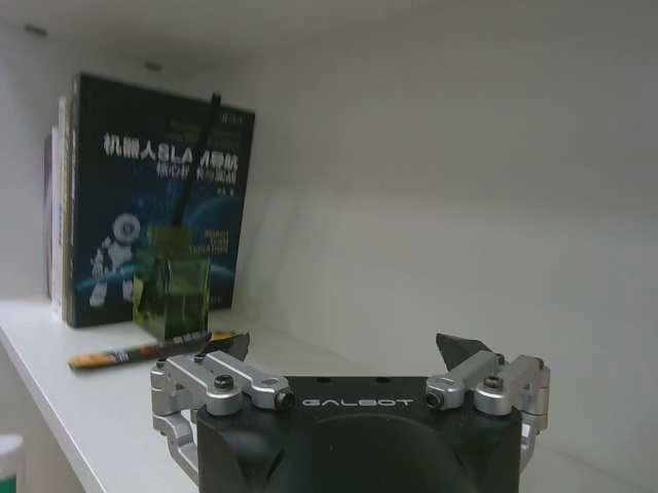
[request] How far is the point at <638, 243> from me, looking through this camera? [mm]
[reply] 243 mm
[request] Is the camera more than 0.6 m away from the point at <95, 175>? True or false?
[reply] false
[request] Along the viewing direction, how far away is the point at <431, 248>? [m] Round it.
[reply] 0.34 m
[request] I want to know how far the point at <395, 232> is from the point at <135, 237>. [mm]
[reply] 285 mm
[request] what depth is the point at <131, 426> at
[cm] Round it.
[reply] 26 cm
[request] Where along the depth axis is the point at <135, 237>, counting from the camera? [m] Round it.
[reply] 0.44 m
